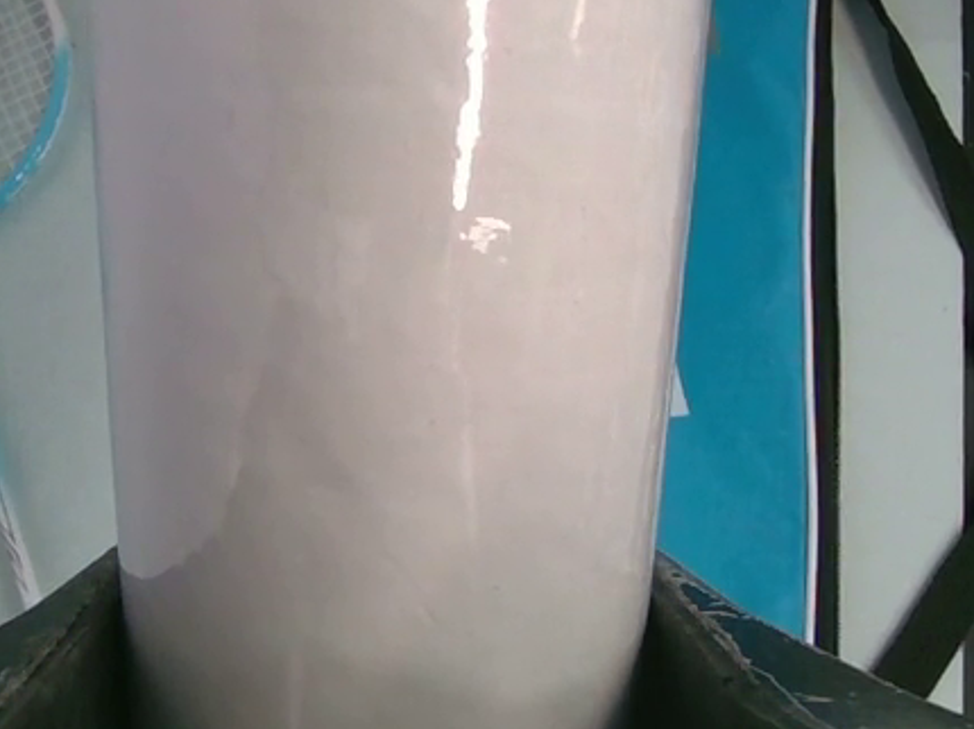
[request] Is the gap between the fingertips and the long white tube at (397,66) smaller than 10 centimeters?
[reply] Yes.
